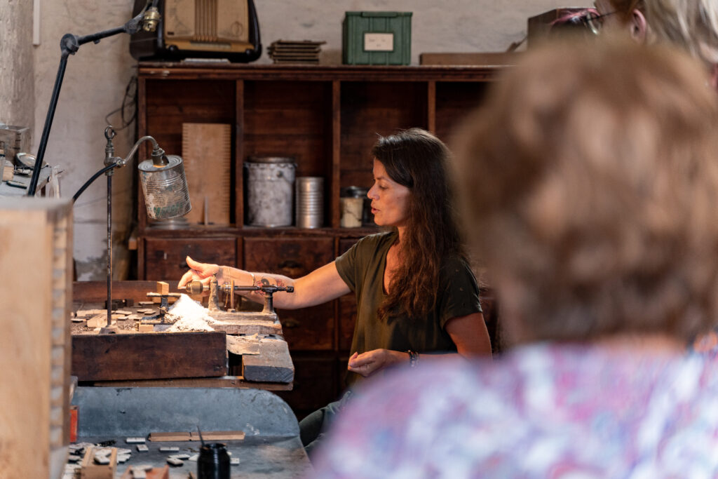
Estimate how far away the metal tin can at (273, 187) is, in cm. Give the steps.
Opposite edges: (270, 156), (270, 227)
Physical size ≈ 37.6 cm
Apparent size = 227 − 156 = 71 px
Focal length ≈ 810 px
Depth = focal length × physical size ÷ apparent size = 810 × 37.6 ÷ 71 = 429.0 cm
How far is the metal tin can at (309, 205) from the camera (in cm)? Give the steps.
Opposite edges: (309, 176), (309, 228)
Physical size ≈ 27.8 cm
Apparent size = 228 − 176 = 52 px
Depth = focal length × physical size ÷ apparent size = 810 × 27.8 ÷ 52 = 433.0 cm
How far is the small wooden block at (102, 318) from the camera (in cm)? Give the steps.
Opposite edges: (87, 326), (115, 319)
Physical size ≈ 9.3 cm
Apparent size = √((115 − 87)² + (326 − 319)²) = 29 px
Depth = focal length × physical size ÷ apparent size = 810 × 9.3 ÷ 29 = 259.8 cm
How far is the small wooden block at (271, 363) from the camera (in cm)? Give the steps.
Opposite edges: (242, 363), (293, 363)
Physical size ≈ 13.3 cm
Apparent size = 293 − 242 = 51 px
Depth = focal length × physical size ÷ apparent size = 810 × 13.3 ÷ 51 = 211.2 cm
